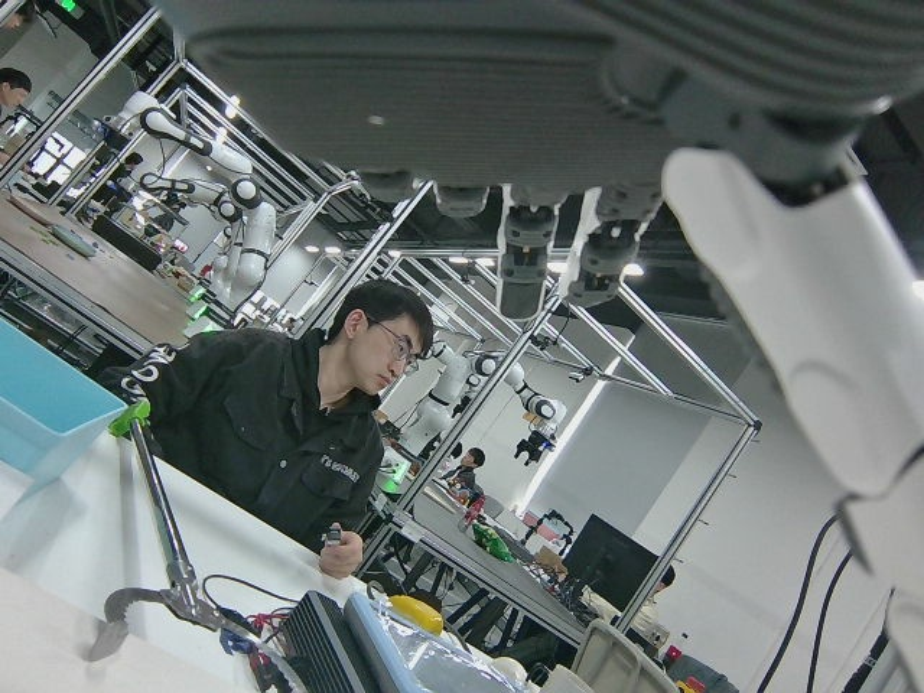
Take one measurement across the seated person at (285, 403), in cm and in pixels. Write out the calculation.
Physical size ~ 49.5 cm
Edge pixels: (145, 357), (381, 435)
Apparent size = sqrt((381 - 145)**2 + (435 - 357)**2) = 249 px
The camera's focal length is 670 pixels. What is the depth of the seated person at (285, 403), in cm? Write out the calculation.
Depth = focal length * physical size / apparent size = 670 * 49.5 / 249 = 133.2 cm
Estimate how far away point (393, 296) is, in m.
1.313
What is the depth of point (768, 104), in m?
0.074
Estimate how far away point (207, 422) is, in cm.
127.5
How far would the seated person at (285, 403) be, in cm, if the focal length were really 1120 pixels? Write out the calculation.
Depth = focal length * physical size / apparent size = 1120 * 49.5 / 249 = 222.7 cm
